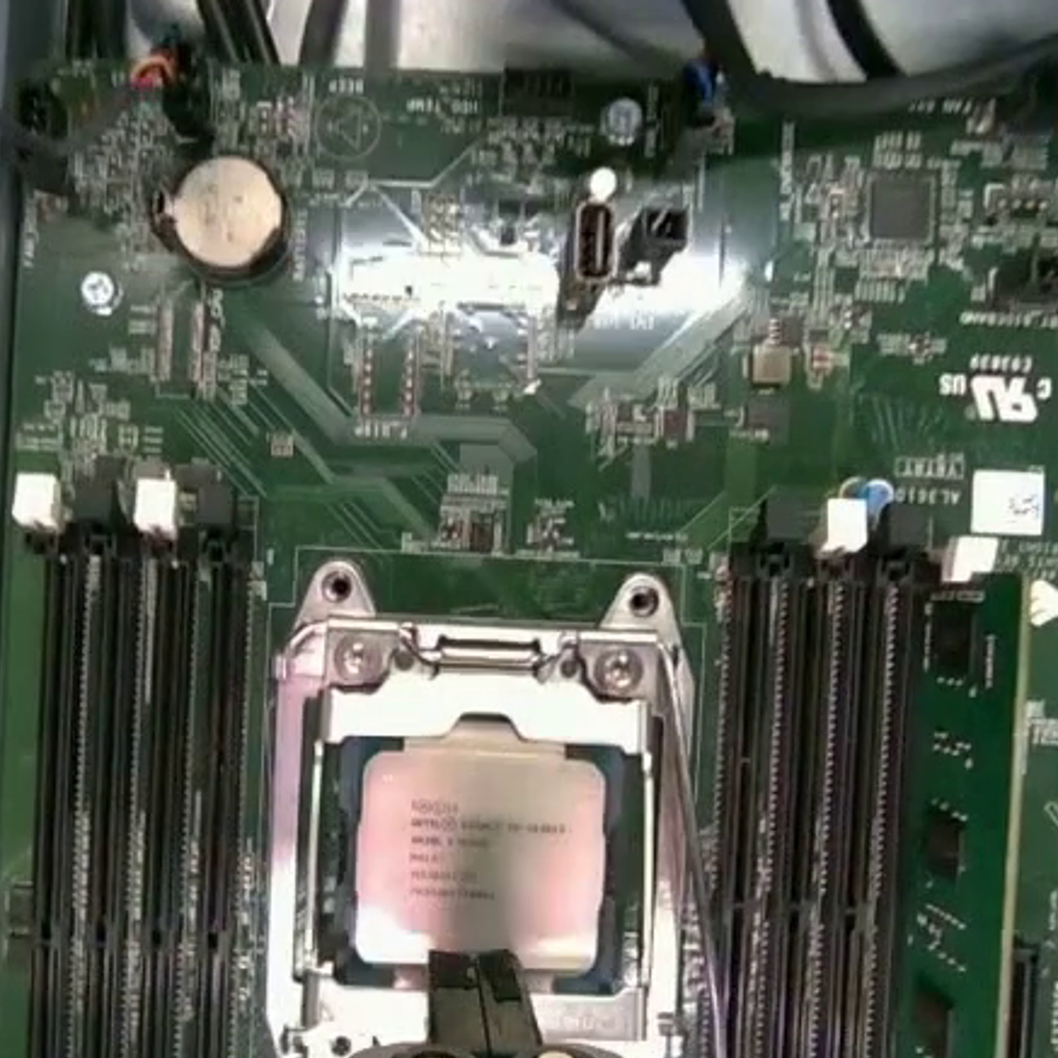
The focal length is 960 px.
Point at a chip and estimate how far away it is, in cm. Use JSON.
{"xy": [483, 824], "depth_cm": 16.8}
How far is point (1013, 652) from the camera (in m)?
0.14
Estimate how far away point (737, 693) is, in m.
0.17
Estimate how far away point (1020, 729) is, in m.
0.14
